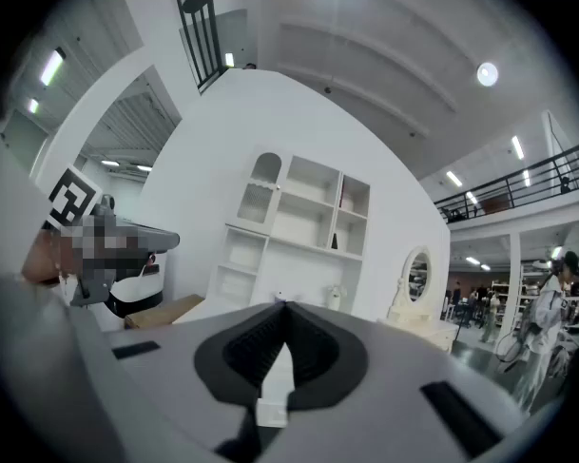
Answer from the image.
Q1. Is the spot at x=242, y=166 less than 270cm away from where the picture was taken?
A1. yes

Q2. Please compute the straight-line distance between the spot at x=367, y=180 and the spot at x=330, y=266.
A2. 97.5cm

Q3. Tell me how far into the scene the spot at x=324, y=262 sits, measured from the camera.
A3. 117.0cm

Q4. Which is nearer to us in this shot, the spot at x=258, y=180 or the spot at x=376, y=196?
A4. the spot at x=258, y=180

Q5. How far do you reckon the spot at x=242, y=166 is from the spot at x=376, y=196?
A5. 135.1cm

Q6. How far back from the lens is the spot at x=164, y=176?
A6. 107.5cm

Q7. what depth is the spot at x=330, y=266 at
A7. 117.2cm

